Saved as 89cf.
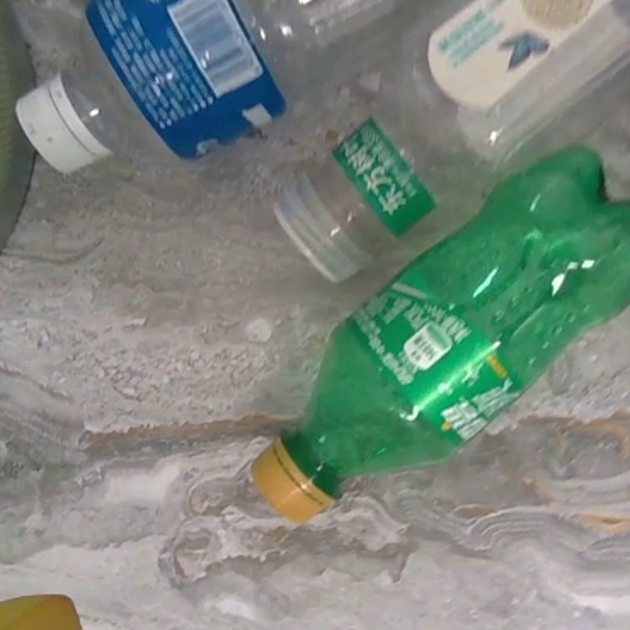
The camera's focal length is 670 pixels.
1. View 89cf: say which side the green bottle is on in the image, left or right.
right
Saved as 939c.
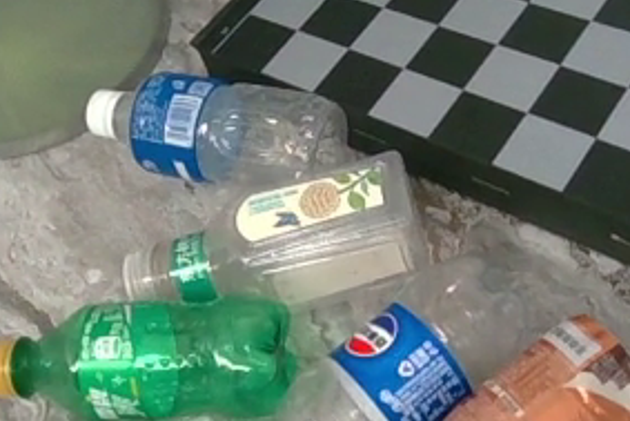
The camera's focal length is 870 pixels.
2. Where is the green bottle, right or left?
left
